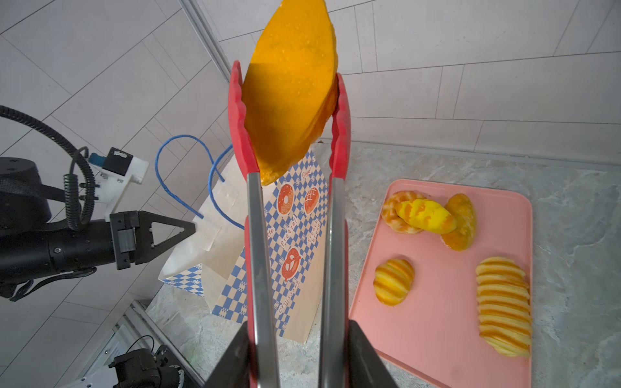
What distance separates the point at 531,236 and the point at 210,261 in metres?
0.586

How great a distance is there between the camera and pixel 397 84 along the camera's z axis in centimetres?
53.0

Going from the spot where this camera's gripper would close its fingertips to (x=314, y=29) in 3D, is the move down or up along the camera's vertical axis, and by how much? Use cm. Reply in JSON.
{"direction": "up", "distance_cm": 14.5}

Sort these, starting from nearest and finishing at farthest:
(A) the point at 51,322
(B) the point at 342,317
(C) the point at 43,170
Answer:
(B) the point at 342,317 < (C) the point at 43,170 < (A) the point at 51,322

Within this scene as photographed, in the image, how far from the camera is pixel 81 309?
59.3 cm

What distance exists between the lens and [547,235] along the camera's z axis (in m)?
0.402

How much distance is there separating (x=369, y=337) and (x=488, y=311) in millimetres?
198

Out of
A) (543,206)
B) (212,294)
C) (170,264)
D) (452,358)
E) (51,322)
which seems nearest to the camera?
(212,294)

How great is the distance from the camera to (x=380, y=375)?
0.062 meters

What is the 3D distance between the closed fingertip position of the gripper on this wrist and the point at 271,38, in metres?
0.148

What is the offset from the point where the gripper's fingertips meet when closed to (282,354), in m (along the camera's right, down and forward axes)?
(-0.032, 0.234, 0.364)

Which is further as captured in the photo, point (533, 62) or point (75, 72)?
point (75, 72)

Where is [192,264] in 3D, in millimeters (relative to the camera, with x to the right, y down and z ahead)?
(-177, 86, 363)

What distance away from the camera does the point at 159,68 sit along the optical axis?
0.615 metres

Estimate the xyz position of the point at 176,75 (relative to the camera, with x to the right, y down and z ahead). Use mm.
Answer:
(-366, -373, 650)

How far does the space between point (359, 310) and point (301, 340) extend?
0.129m

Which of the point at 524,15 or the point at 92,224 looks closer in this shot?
the point at 92,224

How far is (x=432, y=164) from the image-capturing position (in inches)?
22.10

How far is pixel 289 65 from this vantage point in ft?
0.404

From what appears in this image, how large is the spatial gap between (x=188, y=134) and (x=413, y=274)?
0.742 meters

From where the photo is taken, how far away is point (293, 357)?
44.9cm

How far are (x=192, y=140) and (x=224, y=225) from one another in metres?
0.457

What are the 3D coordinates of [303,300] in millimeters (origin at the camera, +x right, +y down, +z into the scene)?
(9, 162, 414)

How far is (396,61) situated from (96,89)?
0.707 metres

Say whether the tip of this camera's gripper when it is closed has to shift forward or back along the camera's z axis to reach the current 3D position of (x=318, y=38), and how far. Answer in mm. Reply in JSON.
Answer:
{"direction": "forward", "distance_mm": 27}

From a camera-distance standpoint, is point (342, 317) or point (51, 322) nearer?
point (342, 317)

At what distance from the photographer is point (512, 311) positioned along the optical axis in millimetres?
334
